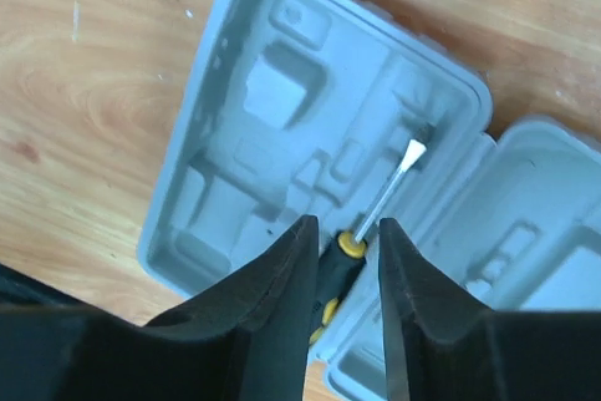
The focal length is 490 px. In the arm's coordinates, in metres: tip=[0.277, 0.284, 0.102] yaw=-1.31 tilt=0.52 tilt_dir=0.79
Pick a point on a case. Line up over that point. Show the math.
Case: at (273, 107)
Where the gripper would land: (403, 139)
Error right in the picture: about -0.058 m
Error up in the picture: about 0.014 m
Picture right, in the arm's axes = (cos(yaw), sin(yaw)) = (cos(-1.31), sin(-1.31)) = (0.258, -0.966)
Picture up, in the arm's axes = (-sin(yaw), cos(yaw)) = (0.966, 0.258)
Move = error right * picture right + error up * picture up = -0.058 * (0.258, -0.966) + 0.014 * (0.966, 0.258) = (-0.001, 0.060) m
Goal = tip + move = (0.277, 0.284) + (-0.001, 0.060) = (0.276, 0.344) m
Length of the move = sqrt((-0.001)^2 + 0.060^2) = 0.060 m
Lined up before the move (within 0.02 m)? 0.060 >= 0.02, so no
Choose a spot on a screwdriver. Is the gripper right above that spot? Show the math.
Screwdriver: at (349, 247)
Where the gripper would land: (403, 139)
Error right in the picture: about -0.023 m
Error up in the picture: about -0.055 m
Picture right, in the arm's axes = (cos(yaw), sin(yaw)) = (cos(-1.31), sin(-1.31)) = (0.258, -0.966)
Picture up, in the arm's axes = (-sin(yaw), cos(yaw)) = (0.966, 0.258)
Move = error right * picture right + error up * picture up = -0.023 * (0.258, -0.966) + (-0.055) * (0.966, 0.258) = (-0.059, 0.008) m
Goal = tip + move = (0.277, 0.284) + (-0.059, 0.008) = (0.218, 0.292) m
Length of the move = sqrt((-0.059)^2 + 0.008^2) = 0.060 m
Lined up (within 0.02 m)? 0.060 >= 0.02, so no
